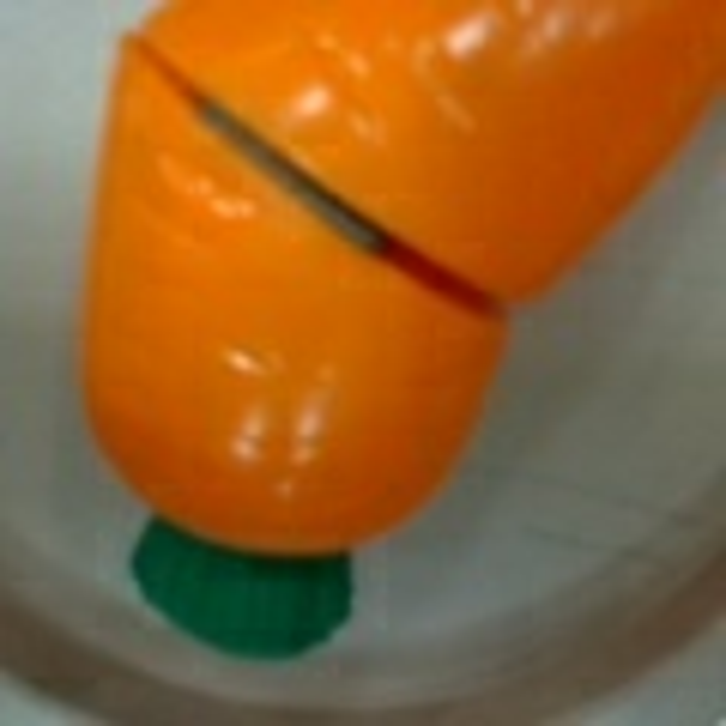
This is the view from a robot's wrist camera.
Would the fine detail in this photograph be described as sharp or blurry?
Blurry
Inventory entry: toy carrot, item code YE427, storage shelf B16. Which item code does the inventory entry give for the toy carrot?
The inventory entry gives the item code YE427 for the toy carrot.
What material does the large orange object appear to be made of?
Shiny, smooth plastic
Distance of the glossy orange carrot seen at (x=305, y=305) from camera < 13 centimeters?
yes
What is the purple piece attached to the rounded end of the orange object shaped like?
The piece at the rounded end is green rather than purple, and it is shaped like a short, rounded stub.
